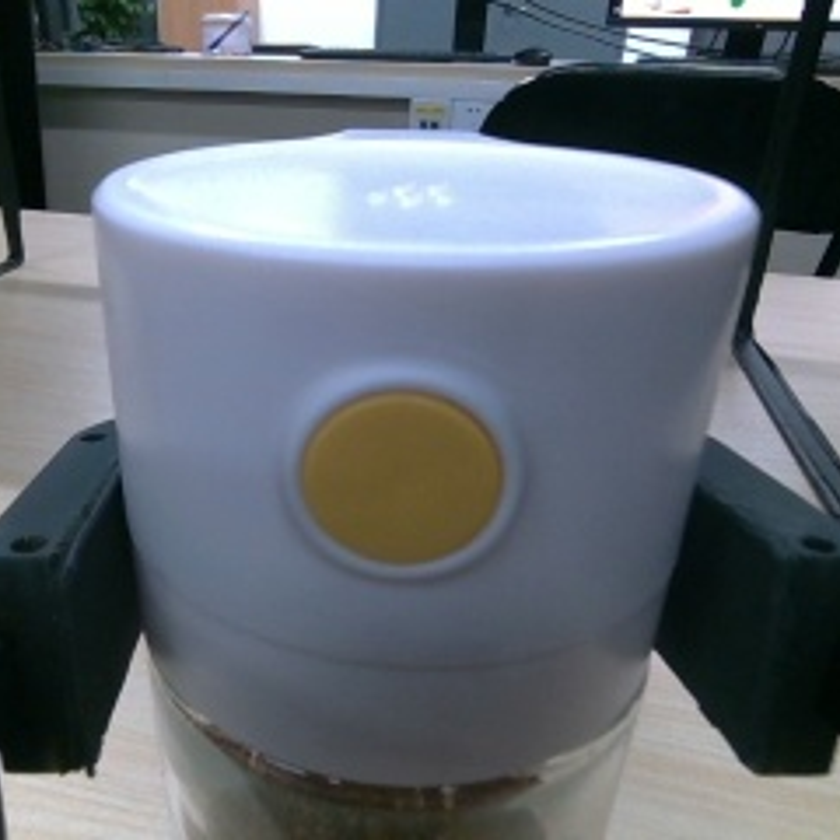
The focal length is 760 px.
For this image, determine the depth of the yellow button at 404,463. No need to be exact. 0.06 m
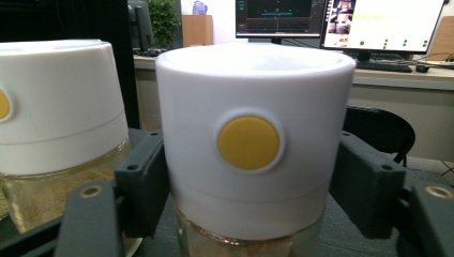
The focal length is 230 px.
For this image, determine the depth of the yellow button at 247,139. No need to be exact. 0.06 m
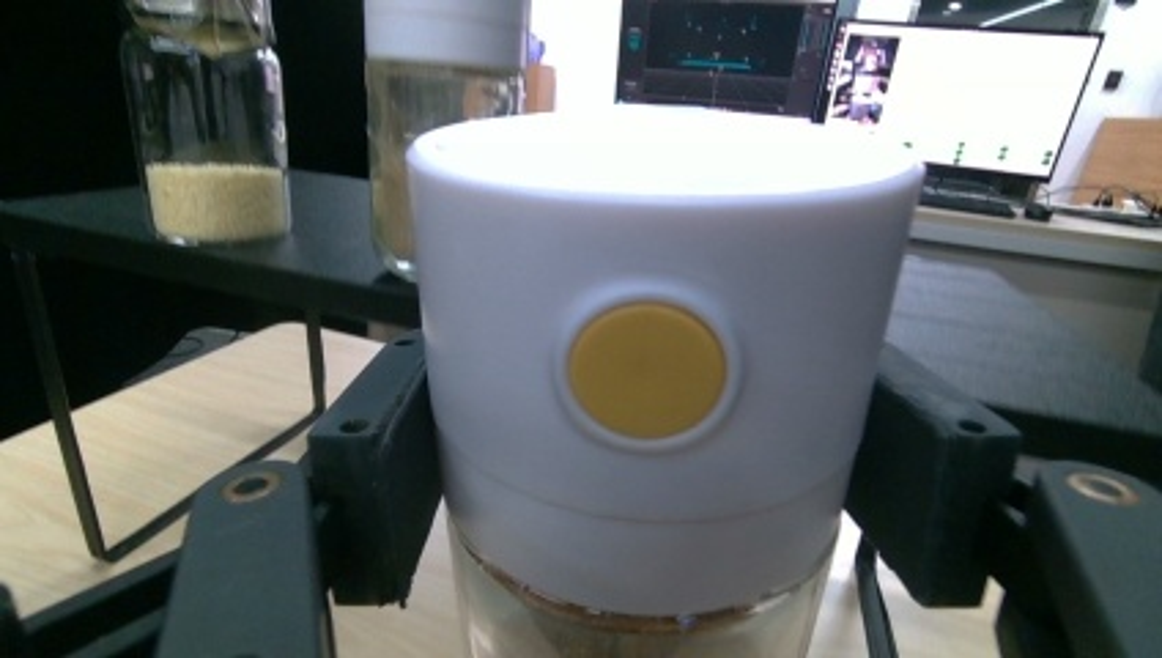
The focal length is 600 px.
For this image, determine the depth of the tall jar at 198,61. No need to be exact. 0.23 m
